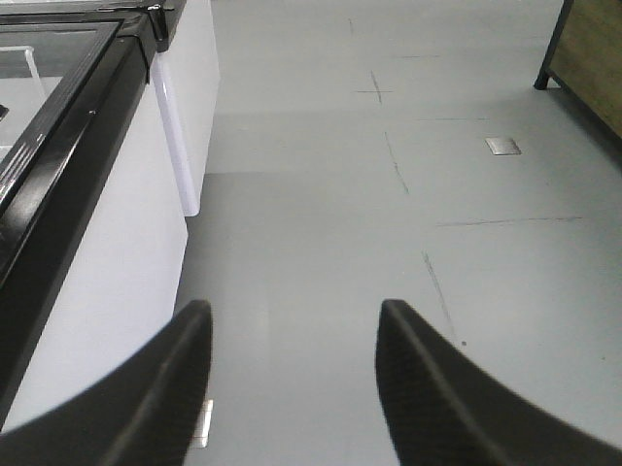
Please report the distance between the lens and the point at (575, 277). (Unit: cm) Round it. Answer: 145 centimeters.
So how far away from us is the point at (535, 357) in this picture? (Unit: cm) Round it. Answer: 125 centimeters.
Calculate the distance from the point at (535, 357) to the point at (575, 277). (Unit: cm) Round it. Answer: 35 centimeters.
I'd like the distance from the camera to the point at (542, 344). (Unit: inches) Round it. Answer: 50 inches.
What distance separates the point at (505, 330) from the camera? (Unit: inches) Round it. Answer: 52 inches.
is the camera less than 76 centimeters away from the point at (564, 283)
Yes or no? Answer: No.
